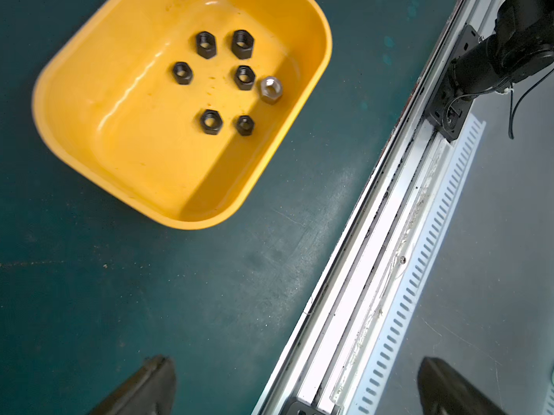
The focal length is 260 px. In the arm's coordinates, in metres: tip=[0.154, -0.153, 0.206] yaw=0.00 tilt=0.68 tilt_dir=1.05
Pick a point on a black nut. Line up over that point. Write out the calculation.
Black nut: at (243, 42)
Going straight down, the gripper lands at: (229, 296)
Gap right in the image ≈ 0.007 m
Gap up in the image ≈ 0.259 m
Image right, in the arm's axes = (cos(yaw), sin(yaw)) = (cos(0.00), sin(0.00)) = (1.000, 0.000)
Image up, in the arm's axes = (-sin(yaw), cos(yaw)) = (0.000, 1.000)
Move = gap right · image right + gap up · image up = 0.007 · (1.000, 0.000) + 0.259 · (0.000, 1.000) = (0.007, 0.259) m
Goal = tip + move = (0.154, -0.153) + (0.007, 0.259) = (0.161, 0.106) m
Distance to move = √(0.007² + 0.259²) = 0.259 m
Already lined up (within 0.02 m)? 0.259 ≥ 0.02, so no
